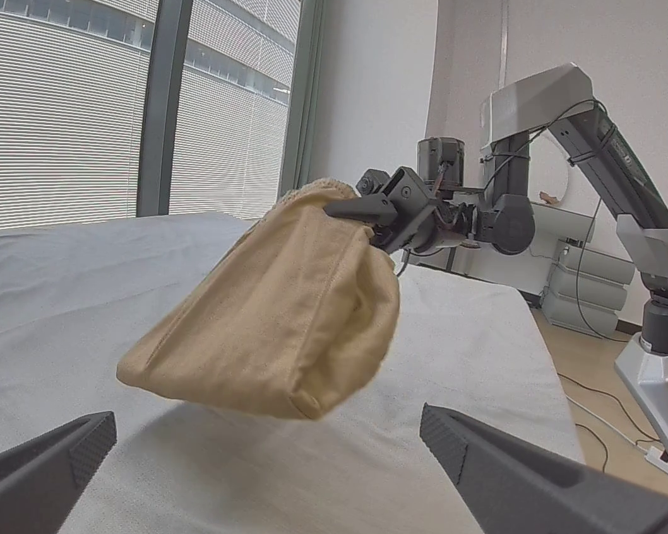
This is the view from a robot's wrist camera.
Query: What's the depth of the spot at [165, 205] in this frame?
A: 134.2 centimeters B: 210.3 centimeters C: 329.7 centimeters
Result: A: 134.2 centimeters
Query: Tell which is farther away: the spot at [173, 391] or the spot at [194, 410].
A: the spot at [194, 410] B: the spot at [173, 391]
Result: A: the spot at [194, 410]
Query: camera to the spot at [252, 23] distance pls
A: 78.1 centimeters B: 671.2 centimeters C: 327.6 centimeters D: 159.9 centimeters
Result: D: 159.9 centimeters
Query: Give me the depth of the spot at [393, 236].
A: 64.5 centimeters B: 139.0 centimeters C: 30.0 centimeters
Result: C: 30.0 centimeters
